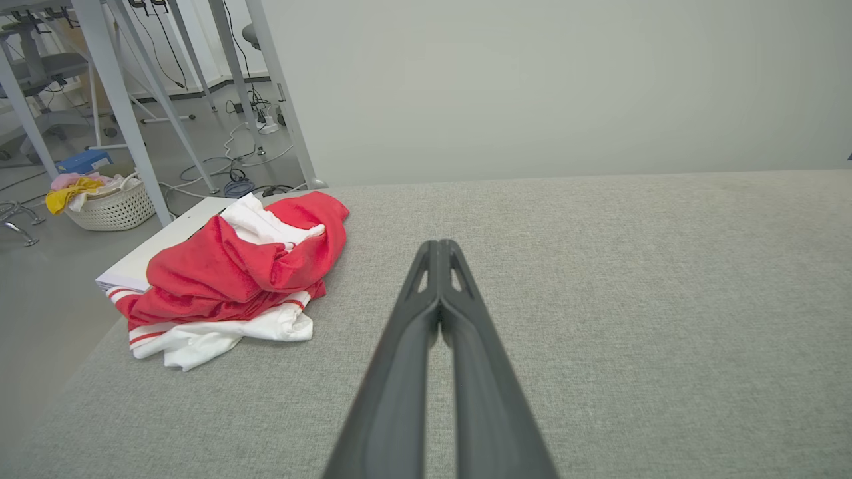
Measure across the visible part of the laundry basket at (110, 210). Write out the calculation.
True size ~ 12.5 cm
Edge pixels: (103, 196), (121, 229)
Size in pixels = sqrt((121 - 103)**2 + (229 - 196)**2) = 38 px
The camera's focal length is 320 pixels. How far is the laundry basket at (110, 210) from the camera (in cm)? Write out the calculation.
Depth = focal length * true size / size in pixels = 320 * 12.5 / 38 = 105.3 cm
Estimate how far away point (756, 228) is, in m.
0.32
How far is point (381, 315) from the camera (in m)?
0.28
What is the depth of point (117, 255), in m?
1.02
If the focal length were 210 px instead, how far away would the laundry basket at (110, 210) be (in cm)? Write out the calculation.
Depth = focal length * true size / size in pixels = 210 * 12.5 / 38 = 69.1 cm
